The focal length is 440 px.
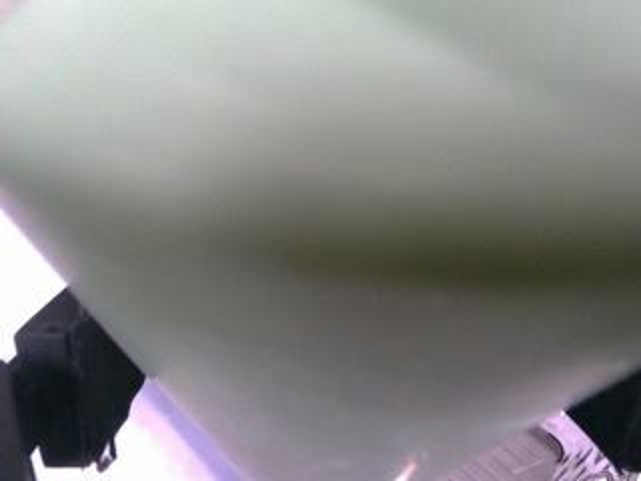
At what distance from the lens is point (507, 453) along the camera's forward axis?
0.930ft

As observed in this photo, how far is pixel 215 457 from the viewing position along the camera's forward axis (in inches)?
10.33

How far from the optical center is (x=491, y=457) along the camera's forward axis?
0.281m

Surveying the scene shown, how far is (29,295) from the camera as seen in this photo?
31.1 cm

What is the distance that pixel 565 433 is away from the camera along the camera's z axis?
28.4 cm
